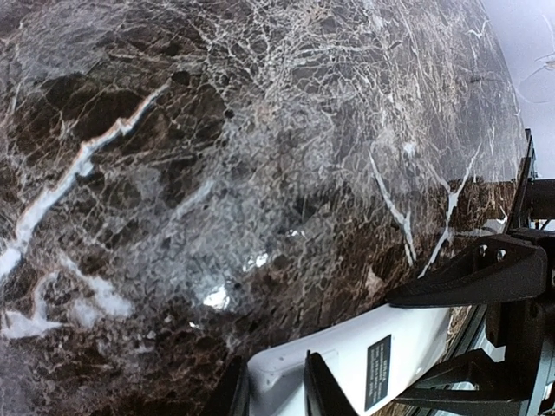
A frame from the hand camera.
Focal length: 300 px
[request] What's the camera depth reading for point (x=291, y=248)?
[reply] 0.112 meters
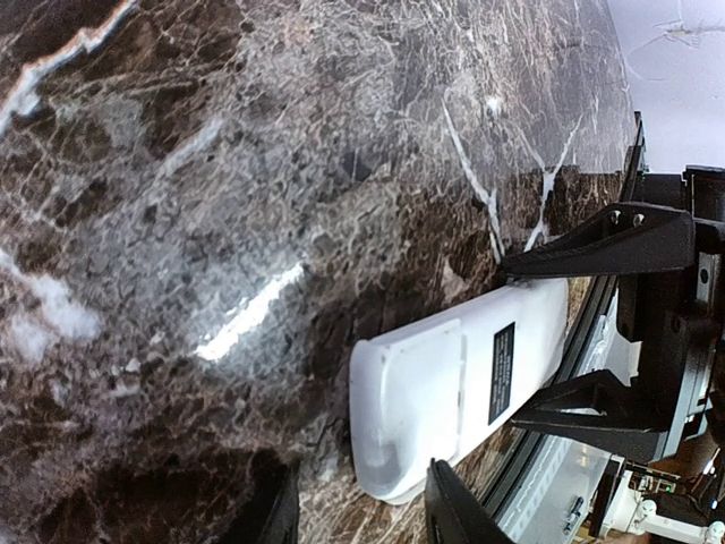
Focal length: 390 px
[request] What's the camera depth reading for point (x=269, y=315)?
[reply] 0.088 meters
